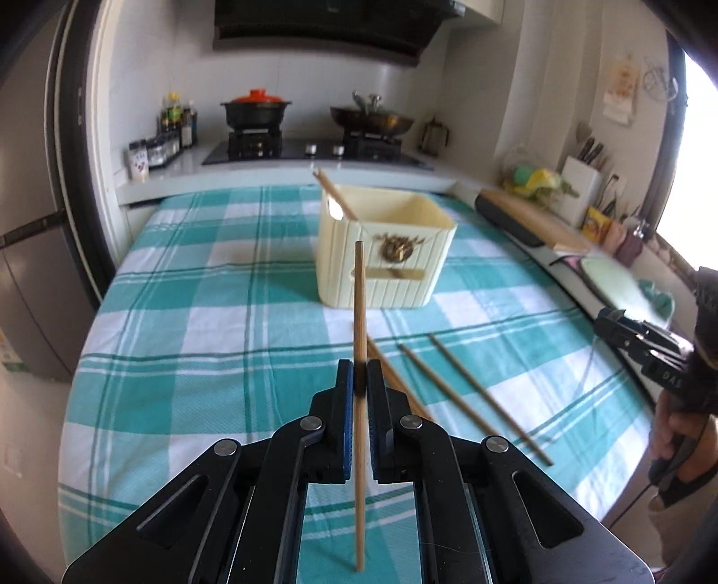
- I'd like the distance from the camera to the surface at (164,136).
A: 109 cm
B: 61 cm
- B: 61 cm
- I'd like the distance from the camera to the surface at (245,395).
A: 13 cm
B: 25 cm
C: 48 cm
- B: 25 cm
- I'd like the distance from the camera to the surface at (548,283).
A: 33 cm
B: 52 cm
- B: 52 cm
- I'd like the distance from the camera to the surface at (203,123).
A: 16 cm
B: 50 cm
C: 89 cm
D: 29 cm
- C: 89 cm
